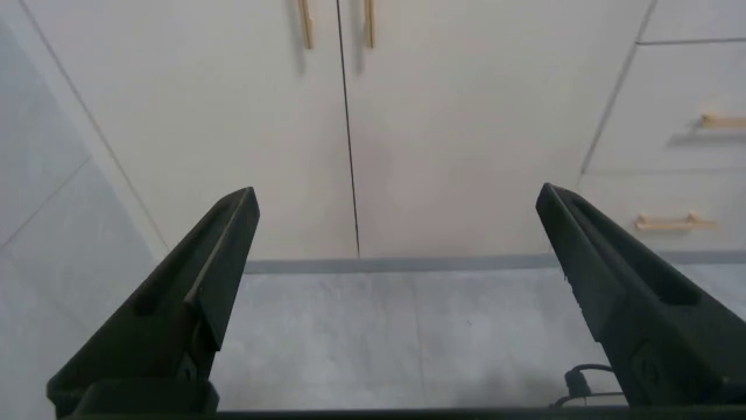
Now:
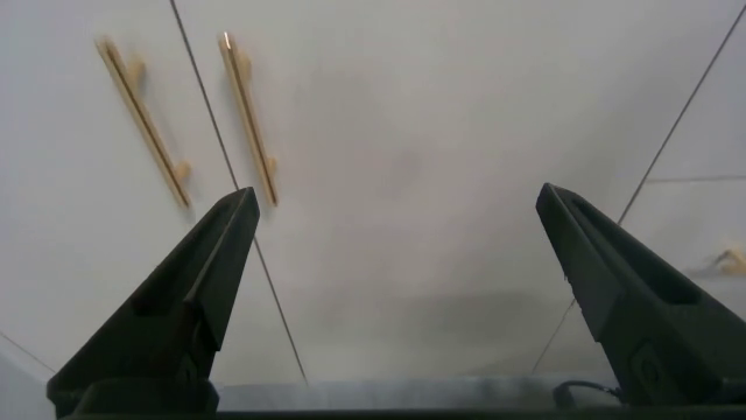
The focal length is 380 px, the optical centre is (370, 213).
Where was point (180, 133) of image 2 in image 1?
[329, 21]
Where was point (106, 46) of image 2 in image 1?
out of view
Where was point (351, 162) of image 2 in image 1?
[428, 48]
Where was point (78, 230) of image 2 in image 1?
[241, 98]
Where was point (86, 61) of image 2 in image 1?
out of view
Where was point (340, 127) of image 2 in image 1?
[426, 21]
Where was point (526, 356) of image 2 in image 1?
[535, 251]
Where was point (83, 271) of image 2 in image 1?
[232, 136]
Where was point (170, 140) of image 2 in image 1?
[322, 26]
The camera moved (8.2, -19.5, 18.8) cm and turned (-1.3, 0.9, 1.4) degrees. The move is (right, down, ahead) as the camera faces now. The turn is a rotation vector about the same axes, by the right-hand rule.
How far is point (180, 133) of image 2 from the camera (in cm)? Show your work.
Same point in image 1: (329, 21)
Lens distortion: small
With the camera's turn undone = (329, 21) rotated by (1.3, -0.9, -1.4) degrees = (318, 11)
Disparity in x = 318 - 180 = 138 px
Pixels from centre = 318 - 370 = -52 px
Depth = (focal length · move right - pixels from centre · move ahead) / disparity = (380 · 8.2 - (-52) · 18.8) / 138 = (3116 - (-977.6)) / 138 = 4093.6 / 138 = 29.7 cm
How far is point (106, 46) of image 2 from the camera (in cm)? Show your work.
Same point in image 1: out of view, so can't triangulate
Estimated depth ≈ 24.0 cm
